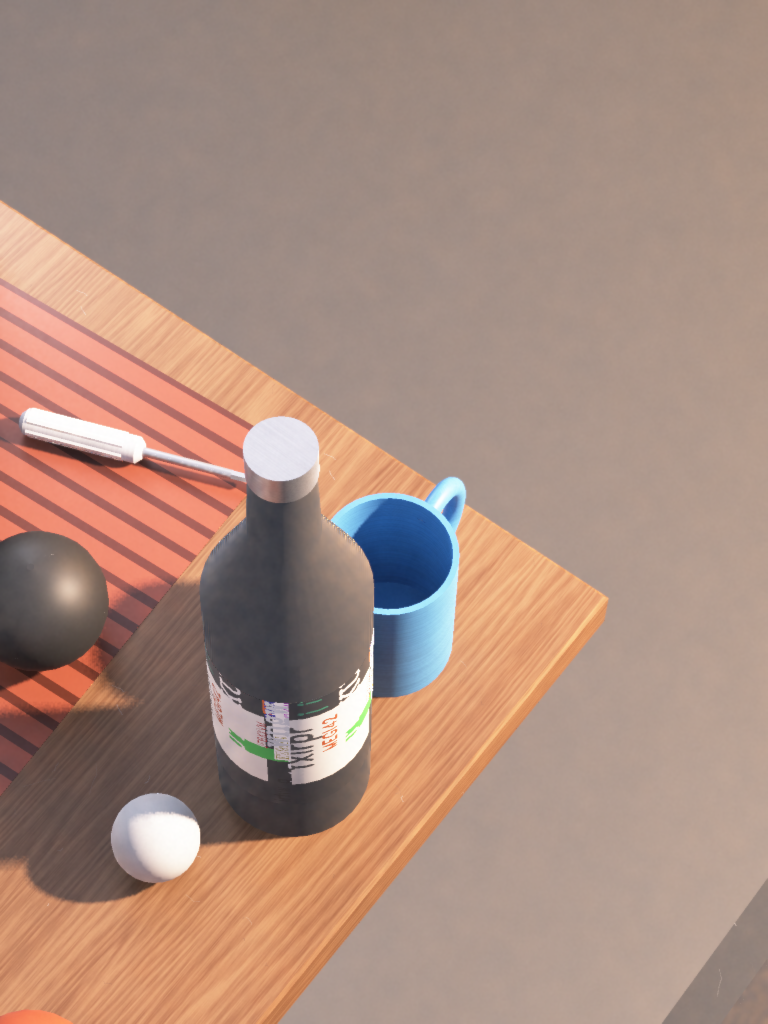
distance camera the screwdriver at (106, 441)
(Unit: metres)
1.31 metres
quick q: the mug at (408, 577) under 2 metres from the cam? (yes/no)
yes
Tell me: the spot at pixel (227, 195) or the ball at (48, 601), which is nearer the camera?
the ball at (48, 601)
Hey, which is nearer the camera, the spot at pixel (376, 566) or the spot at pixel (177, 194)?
the spot at pixel (376, 566)
